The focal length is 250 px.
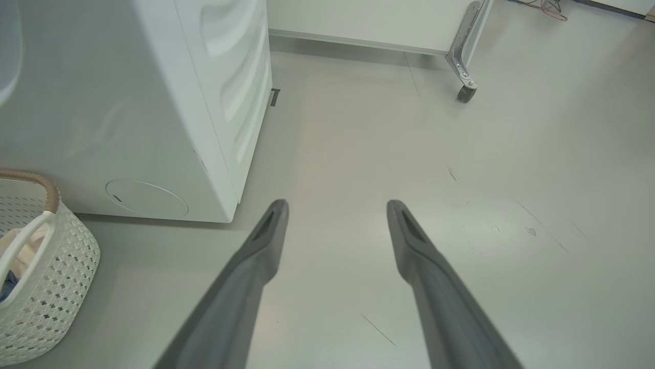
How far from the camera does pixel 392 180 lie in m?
0.548

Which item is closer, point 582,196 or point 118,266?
point 118,266

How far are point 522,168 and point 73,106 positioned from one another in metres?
0.831

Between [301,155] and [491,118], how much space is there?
0.590 meters

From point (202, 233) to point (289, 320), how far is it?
0.682 feet

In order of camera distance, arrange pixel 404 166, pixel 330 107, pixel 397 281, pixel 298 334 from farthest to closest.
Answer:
1. pixel 330 107
2. pixel 404 166
3. pixel 397 281
4. pixel 298 334

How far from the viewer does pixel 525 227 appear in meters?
0.509

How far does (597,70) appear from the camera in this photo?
1094 millimetres

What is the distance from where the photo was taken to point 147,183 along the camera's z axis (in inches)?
12.61

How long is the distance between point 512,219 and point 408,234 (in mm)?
550

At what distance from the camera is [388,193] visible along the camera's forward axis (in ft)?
1.708

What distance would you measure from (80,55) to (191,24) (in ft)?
0.311

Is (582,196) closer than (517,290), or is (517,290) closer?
(517,290)

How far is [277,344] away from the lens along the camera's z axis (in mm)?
345

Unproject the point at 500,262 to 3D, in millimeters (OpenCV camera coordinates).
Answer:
(322, 111, 457)

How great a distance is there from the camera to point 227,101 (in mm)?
351

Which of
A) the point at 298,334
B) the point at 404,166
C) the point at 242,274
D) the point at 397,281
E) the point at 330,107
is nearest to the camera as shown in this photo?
the point at 242,274

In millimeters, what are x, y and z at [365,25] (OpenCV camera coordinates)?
(112, -526, 732)

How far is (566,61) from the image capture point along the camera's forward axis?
42.93 inches

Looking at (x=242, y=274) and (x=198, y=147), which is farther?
(x=198, y=147)

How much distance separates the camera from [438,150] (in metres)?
0.622

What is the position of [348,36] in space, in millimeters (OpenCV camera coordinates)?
(64, -507, 754)

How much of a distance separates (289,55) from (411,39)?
390 mm
